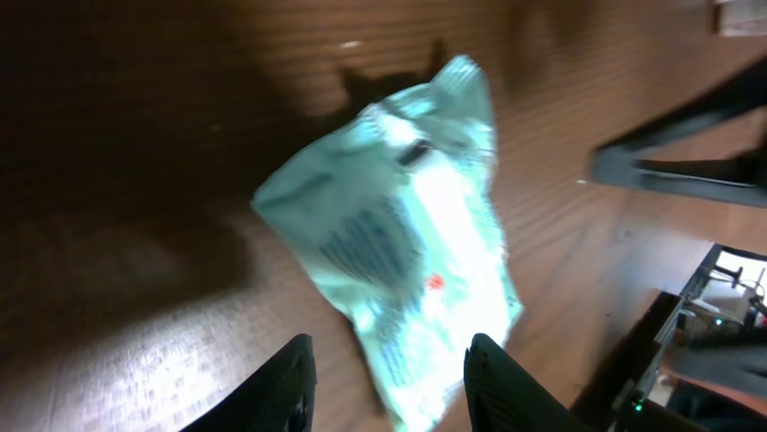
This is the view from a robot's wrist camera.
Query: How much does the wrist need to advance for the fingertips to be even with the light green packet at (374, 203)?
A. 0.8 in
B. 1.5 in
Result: A
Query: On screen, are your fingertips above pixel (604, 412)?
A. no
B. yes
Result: B
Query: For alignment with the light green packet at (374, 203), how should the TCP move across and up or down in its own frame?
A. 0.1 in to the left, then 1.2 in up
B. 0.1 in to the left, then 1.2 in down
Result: A
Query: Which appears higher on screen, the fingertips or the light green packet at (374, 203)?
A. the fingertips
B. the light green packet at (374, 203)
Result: B
